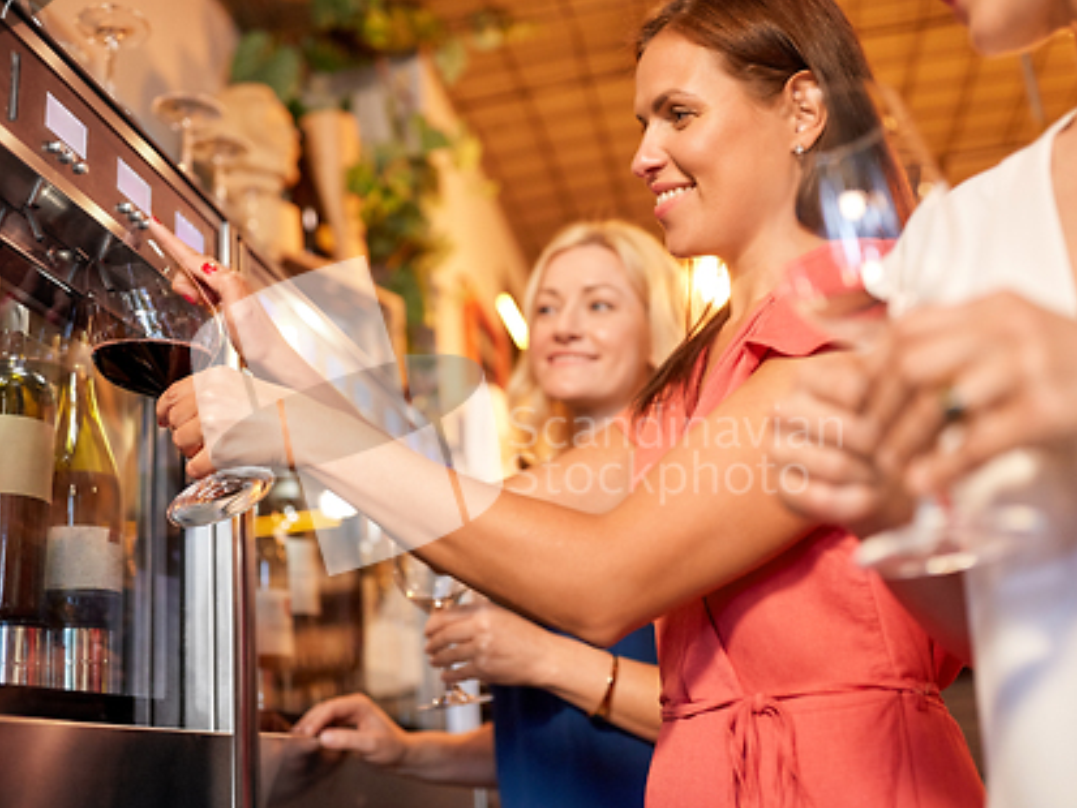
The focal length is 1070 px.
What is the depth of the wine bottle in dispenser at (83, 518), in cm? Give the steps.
Endpoints: (83, 344), (78, 690)
Physical span ~ 34.1 cm
Apparent span = sqrt((83 - 78)**2 + (690 - 344)**2) = 346 px
Depth = focal length * physical span / apparent span = 1070 * 34.1 / 346 = 105.5 cm
